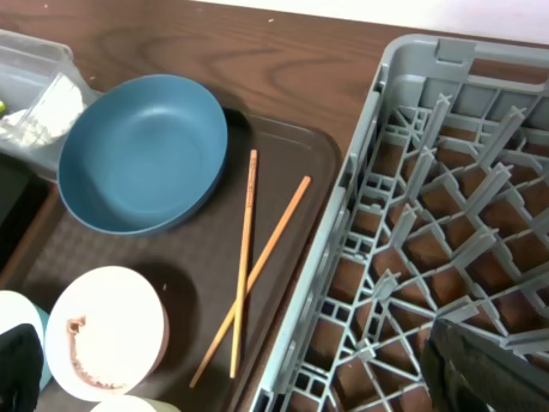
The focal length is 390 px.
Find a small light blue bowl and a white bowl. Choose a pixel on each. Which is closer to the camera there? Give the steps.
Small light blue bowl: at (142, 156), depth ≈ 48.0 cm
White bowl: at (111, 294), depth ≈ 40.0 cm
Depths: 40.0 < 48.0
Answer: white bowl
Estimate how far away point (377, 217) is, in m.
0.377
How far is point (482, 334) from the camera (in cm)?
31.3
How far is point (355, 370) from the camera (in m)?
0.332
